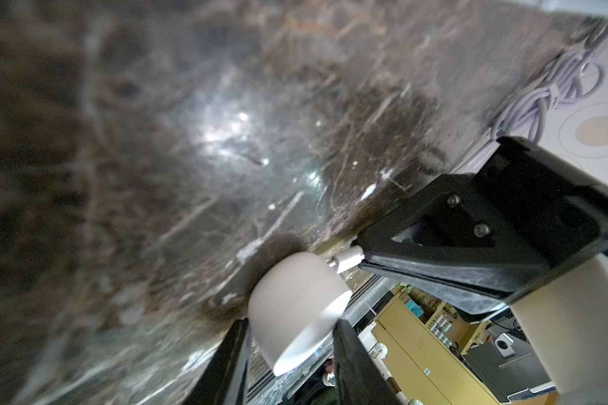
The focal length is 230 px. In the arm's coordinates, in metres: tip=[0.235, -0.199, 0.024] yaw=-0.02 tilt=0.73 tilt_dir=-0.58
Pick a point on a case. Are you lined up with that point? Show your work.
Case: at (294, 309)
Where the gripper would land, going straight down: (290, 330)
Error right in the image ≈ 0.001 m
Error up in the image ≈ 0.025 m
Image right, in the arm's axes = (cos(yaw), sin(yaw)) = (cos(-0.02), sin(-0.02)) = (1.000, -0.020)
Image up, in the arm's axes = (-sin(yaw), cos(yaw)) = (0.020, 1.000)
Move = error right × image right + error up × image up = 0.001 × (1.000, -0.020) + 0.025 × (0.020, 1.000) = (0.002, 0.025) m
New position = tip + move = (0.235, -0.199) + (0.002, 0.025) = (0.237, -0.174) m
Distance to move = √(0.002² + 0.025²) = 0.025 m
Lined up (within 0.02 m)? 0.025 ≥ 0.02, so no
